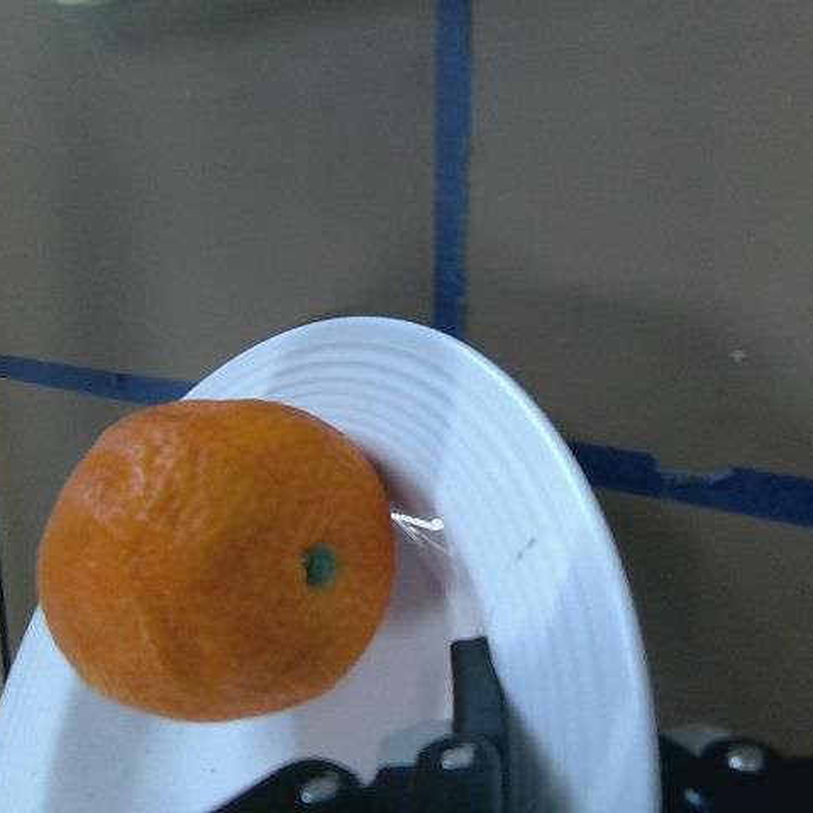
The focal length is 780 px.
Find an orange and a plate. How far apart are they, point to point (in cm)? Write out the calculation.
Orange: pixel (215, 558), depth ≈ 14.5 cm
Plate: pixel (520, 568), depth ≈ 13.7 cm
Gap in the image plane ≈ 5.6 cm
Depth gap = 14.5 - 13.7 = 0.8 cm
Distance = √(gap in the image plane² + depth gap²) = √(5.6² + 0.8²) = 5.7 cm
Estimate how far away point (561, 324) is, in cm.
18.0
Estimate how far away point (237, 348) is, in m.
0.24
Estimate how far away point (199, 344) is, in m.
0.25
